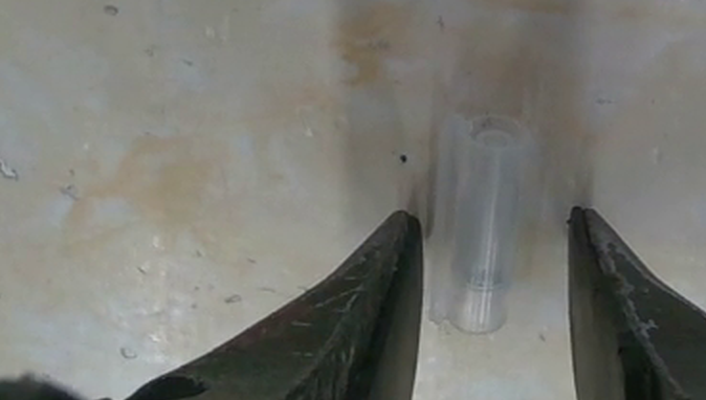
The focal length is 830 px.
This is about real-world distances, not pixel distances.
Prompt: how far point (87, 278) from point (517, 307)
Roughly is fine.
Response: 8 cm.

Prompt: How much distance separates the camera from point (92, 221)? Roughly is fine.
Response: 17 cm.

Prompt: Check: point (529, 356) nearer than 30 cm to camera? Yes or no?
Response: Yes.

